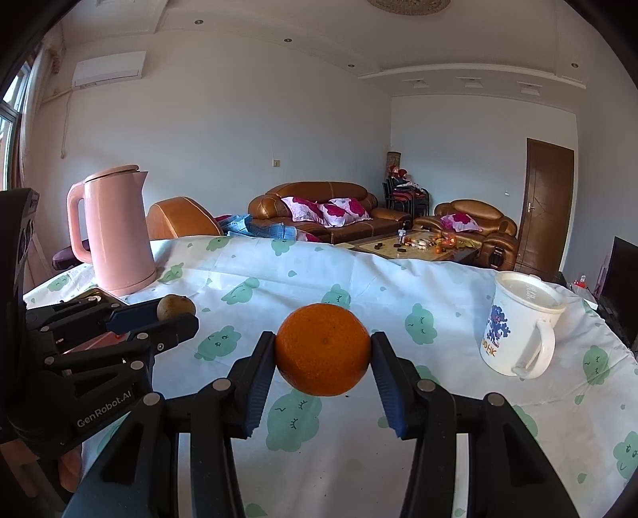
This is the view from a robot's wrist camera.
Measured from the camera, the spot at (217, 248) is 42.8 centimetres away.
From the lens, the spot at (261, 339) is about 10.8 centimetres away.
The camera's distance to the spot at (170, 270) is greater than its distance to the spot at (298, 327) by 31.2 centimetres.
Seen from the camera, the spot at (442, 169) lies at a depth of 355.4 centimetres.
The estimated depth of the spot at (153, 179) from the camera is 184.9 centimetres.
